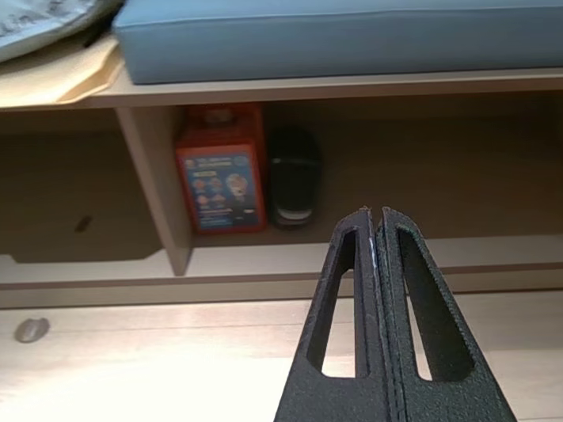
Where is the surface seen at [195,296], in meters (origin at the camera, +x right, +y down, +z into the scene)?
(-0.154, 0.157, 0.961)

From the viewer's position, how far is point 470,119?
1219mm

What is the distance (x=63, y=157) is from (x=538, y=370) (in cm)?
109.1

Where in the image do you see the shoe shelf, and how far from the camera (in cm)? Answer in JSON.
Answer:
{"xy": [517, 249], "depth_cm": 89.5}

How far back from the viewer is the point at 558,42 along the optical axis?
651 mm

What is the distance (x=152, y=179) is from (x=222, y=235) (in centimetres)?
23.3

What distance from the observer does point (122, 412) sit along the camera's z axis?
0.82 m

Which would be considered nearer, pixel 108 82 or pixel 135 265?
pixel 108 82

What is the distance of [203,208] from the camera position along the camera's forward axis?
96.3 centimetres

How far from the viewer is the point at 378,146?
1168 mm

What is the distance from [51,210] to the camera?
111.0cm

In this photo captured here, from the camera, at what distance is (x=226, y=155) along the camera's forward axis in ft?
2.95

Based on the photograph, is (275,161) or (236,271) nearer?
(236,271)

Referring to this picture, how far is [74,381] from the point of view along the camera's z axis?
878 mm

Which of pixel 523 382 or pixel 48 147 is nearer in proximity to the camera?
pixel 523 382

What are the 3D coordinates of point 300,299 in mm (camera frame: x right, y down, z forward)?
(38, 165, 958)

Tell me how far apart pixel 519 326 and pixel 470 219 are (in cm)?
21.9

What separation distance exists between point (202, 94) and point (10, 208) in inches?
25.13
